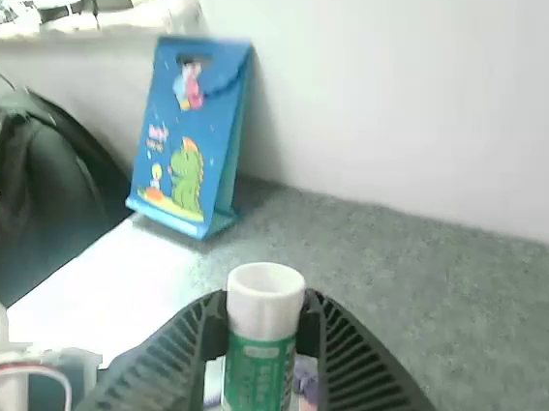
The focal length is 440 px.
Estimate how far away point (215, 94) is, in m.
0.60
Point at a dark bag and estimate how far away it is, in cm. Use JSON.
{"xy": [29, 189], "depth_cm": 84.3}
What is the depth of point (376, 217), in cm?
59.0
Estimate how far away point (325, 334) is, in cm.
10.7
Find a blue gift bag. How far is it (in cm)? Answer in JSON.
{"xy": [192, 136], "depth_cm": 63.2}
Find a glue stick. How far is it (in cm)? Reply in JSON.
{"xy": [259, 359], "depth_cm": 11.9}
